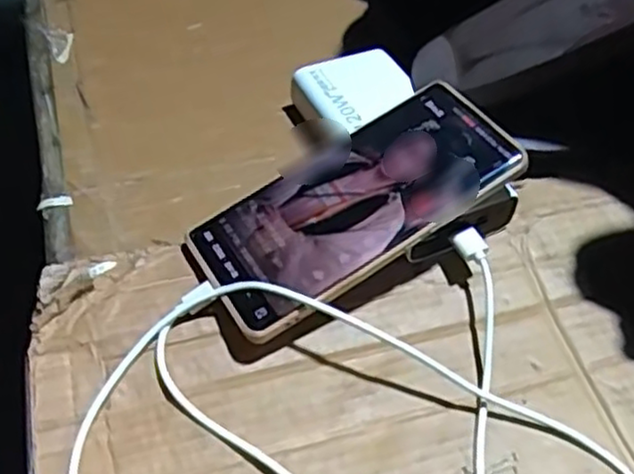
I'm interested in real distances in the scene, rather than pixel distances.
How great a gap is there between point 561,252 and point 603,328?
0.155 ft

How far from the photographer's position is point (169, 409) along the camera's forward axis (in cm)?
32.4

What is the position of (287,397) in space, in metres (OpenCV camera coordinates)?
(-0.014, 0.075, 0.332)

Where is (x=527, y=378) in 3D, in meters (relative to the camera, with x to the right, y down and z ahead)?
(0.103, 0.069, 0.347)

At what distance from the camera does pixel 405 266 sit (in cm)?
37.1

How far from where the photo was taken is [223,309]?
1.132 feet

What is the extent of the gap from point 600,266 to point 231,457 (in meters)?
0.22

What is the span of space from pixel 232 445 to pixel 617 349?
0.20 metres

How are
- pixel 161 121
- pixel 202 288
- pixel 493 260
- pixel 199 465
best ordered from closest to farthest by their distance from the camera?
pixel 199 465
pixel 202 288
pixel 493 260
pixel 161 121

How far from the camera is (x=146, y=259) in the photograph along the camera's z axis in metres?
0.36

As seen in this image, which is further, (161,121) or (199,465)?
(161,121)

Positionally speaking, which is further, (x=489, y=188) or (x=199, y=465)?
(x=489, y=188)

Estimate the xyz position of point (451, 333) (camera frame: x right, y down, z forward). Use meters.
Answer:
(0.068, 0.049, 0.360)

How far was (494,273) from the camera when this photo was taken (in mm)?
375

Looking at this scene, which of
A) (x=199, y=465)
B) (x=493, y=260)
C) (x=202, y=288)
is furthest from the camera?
(x=493, y=260)

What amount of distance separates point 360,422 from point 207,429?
0.07 meters

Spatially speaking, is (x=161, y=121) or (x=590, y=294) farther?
(x=161, y=121)

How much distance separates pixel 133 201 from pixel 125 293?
0.06 meters

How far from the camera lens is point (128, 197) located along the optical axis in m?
0.40

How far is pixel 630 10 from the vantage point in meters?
0.35

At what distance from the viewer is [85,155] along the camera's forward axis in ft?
1.38

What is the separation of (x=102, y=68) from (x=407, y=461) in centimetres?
32.1

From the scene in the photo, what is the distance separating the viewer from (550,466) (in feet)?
1.04
